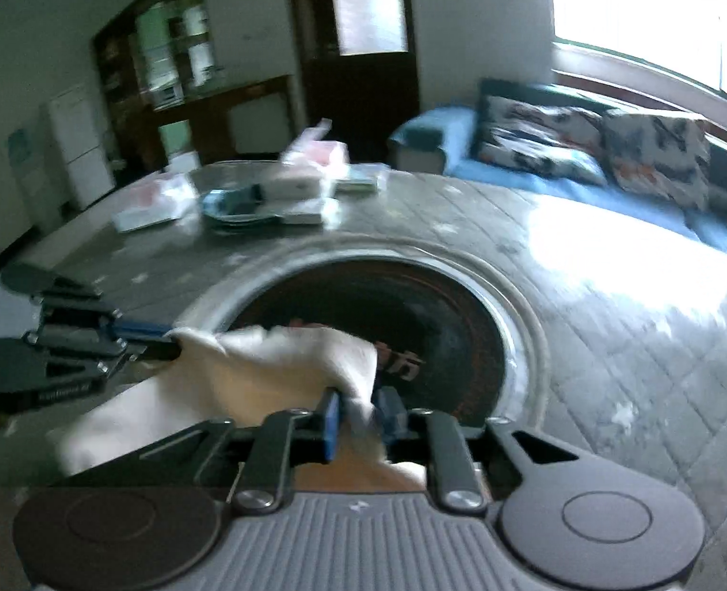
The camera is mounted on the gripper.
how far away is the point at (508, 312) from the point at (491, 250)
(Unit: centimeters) 9.1
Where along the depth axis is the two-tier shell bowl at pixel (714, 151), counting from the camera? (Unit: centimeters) not in this picture
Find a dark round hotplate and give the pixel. (430, 323)
